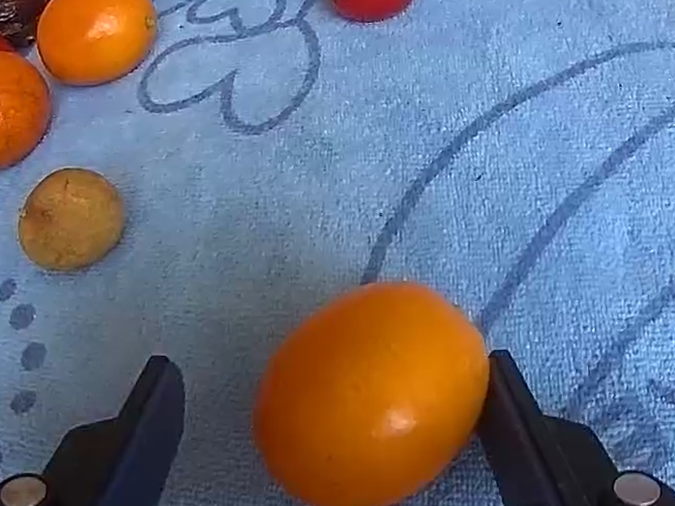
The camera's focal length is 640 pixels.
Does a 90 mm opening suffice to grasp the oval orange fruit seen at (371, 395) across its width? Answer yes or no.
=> Yes.
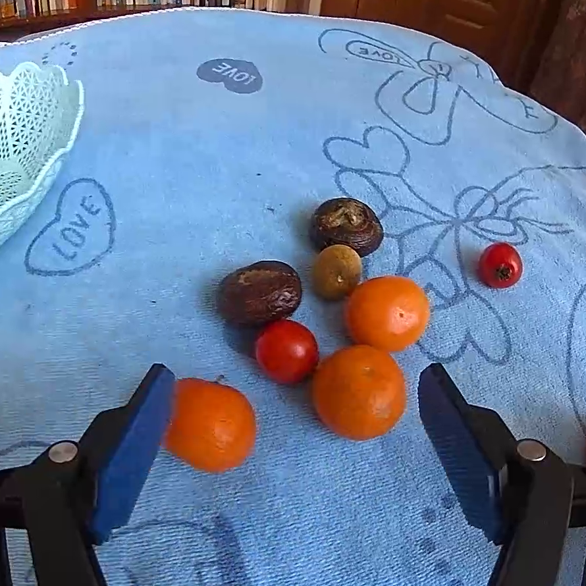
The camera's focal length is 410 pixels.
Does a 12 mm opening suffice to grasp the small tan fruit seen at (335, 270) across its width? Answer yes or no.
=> No.
